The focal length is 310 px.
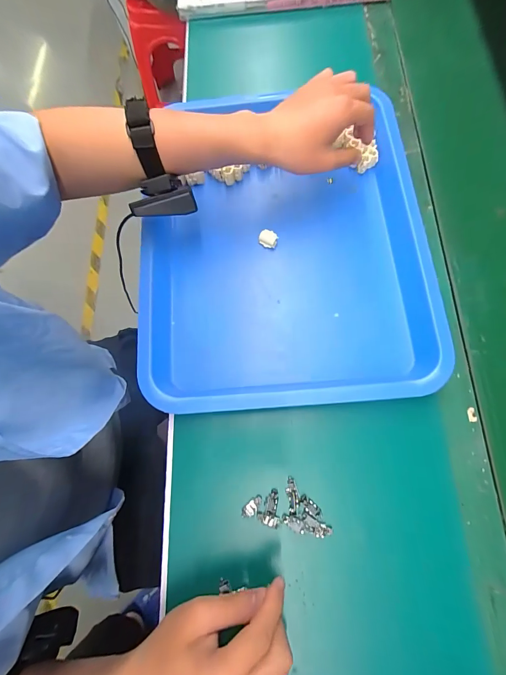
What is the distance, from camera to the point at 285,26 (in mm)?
562

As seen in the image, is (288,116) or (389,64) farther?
(389,64)

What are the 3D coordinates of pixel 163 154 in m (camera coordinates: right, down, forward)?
(-0.094, -0.191, 0.329)

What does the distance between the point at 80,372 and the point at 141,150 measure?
0.806 feet

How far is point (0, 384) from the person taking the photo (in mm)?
261

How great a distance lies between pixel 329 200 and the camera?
1.424 ft

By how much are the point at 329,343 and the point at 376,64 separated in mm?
485

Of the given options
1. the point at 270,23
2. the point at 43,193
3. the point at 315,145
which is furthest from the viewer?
the point at 270,23

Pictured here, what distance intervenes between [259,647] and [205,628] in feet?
0.158

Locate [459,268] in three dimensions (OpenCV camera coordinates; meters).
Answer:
(0.271, -0.090, 0.412)

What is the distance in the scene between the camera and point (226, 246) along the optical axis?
0.431 meters

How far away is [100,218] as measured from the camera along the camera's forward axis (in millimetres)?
1334

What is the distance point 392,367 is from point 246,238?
0.819 ft

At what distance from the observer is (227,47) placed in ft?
2.005

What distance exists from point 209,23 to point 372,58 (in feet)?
0.979

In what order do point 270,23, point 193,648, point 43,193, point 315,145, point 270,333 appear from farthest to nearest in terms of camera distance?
point 270,23 > point 270,333 > point 315,145 > point 43,193 > point 193,648

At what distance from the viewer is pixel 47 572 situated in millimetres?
252

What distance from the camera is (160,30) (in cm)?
113.4

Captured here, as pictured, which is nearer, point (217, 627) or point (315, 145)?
point (217, 627)

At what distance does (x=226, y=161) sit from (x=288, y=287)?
0.528 feet

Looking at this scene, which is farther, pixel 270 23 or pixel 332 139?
pixel 270 23

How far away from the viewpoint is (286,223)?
17.04 inches

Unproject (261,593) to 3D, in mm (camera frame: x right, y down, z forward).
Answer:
(7, 218, 267)
